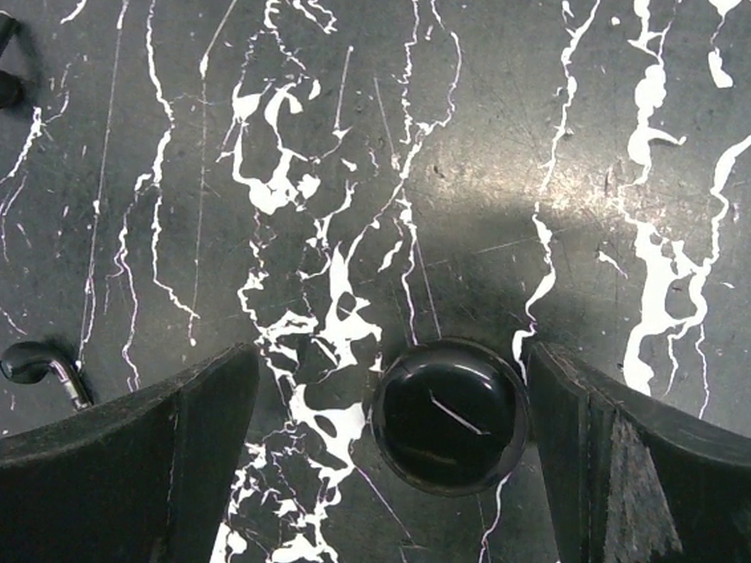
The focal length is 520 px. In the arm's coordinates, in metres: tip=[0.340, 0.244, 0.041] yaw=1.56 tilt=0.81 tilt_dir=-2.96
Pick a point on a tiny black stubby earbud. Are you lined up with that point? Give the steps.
Tiny black stubby earbud: at (28, 361)
Where the gripper would land if lowered straight down: (408, 338)
Error right in the picture: about -0.133 m
Error up in the picture: about -0.011 m
Picture right, in the arm's axes = (cos(yaw), sin(yaw)) = (cos(1.56), sin(1.56)) = (0.011, 1.000)
Picture up, in the arm's axes = (-sin(yaw), cos(yaw)) = (-1.000, 0.011)
Move = error right * picture right + error up * picture up = -0.133 * (0.011, 1.000) + (-0.011) * (-1.000, 0.011) = (0.010, -0.133) m
Goal = tip + move = (0.340, 0.244) + (0.010, -0.133) = (0.350, 0.111) m
Length of the move = sqrt(0.010^2 + (-0.133)^2) = 0.133 m
Lined up (within 0.02 m)? 0.133 >= 0.02, so no
